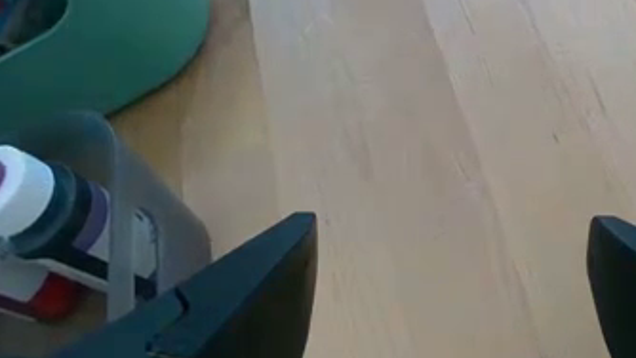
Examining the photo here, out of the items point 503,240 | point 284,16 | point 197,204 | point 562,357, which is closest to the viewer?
point 562,357

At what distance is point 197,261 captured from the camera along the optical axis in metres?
0.27

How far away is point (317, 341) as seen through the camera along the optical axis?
25.5 cm

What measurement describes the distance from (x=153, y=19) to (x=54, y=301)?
0.449ft

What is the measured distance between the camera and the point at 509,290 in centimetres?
23.5

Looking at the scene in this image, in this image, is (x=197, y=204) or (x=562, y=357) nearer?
(x=562, y=357)

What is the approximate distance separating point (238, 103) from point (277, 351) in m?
0.25

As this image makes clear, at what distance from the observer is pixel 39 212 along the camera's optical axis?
8.58 inches

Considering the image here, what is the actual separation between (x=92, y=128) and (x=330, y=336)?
0.397ft

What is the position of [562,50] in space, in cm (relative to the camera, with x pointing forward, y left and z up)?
(26.9, -11.3, 5.9)

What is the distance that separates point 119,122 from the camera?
1.143 ft

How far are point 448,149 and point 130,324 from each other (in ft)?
0.71

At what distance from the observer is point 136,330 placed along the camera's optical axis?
0.226 ft

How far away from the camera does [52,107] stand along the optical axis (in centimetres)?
31.8

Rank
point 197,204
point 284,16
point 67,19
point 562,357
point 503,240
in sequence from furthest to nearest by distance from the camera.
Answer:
1. point 284,16
2. point 197,204
3. point 67,19
4. point 503,240
5. point 562,357

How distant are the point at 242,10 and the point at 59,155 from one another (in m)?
0.15

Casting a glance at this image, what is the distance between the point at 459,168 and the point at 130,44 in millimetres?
169

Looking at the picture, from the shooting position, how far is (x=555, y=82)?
0.868 feet

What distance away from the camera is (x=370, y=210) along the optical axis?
0.27m

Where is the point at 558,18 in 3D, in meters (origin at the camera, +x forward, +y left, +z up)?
(0.278, -0.115, 0.076)

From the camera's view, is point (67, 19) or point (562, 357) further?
point (67, 19)

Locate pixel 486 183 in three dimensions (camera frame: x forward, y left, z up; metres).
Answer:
(0.256, -0.072, -0.002)

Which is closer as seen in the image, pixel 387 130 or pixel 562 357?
pixel 562 357
